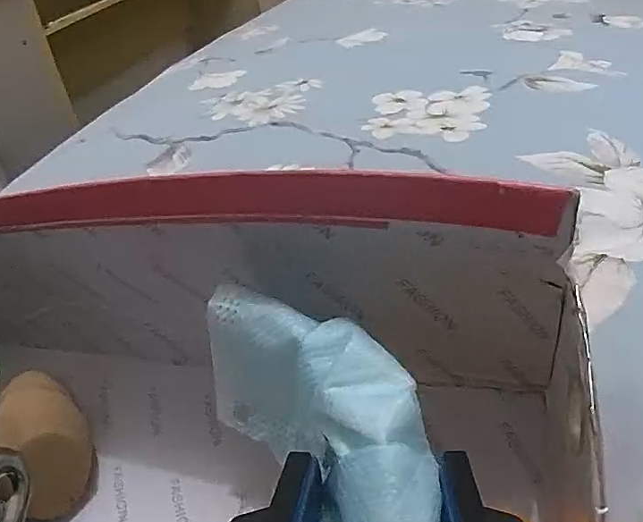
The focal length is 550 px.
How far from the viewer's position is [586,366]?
110 millimetres

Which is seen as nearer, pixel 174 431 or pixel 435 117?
pixel 174 431

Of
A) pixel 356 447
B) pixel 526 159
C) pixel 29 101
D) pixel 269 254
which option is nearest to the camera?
pixel 356 447

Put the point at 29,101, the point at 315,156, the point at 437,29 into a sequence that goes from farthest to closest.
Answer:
the point at 29,101, the point at 437,29, the point at 315,156

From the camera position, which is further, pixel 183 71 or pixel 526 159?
pixel 183 71

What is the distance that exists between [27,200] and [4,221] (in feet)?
0.071

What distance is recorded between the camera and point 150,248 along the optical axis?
16.4 cm

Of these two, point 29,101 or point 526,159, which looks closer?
point 526,159

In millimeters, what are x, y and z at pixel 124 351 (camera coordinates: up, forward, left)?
(-37, 223, 85)

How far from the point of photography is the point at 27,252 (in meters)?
0.187

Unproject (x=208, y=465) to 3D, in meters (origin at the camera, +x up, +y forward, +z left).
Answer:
(-0.069, 0.177, 0.040)

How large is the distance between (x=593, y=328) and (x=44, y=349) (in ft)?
0.797

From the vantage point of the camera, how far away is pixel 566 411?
0.423 feet

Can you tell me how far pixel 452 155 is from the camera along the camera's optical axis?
1.019 ft

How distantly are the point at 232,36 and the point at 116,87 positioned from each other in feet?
4.100

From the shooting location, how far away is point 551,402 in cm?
15.0

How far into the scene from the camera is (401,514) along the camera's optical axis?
0.090 meters

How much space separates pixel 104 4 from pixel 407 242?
4.898 ft

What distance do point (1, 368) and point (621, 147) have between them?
36.1 cm

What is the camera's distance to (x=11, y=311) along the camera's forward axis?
0.226 meters

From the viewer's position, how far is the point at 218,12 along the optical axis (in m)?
2.036

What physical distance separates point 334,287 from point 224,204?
0.038 metres

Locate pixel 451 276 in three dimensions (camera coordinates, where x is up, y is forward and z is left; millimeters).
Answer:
(-4, 134, -32)
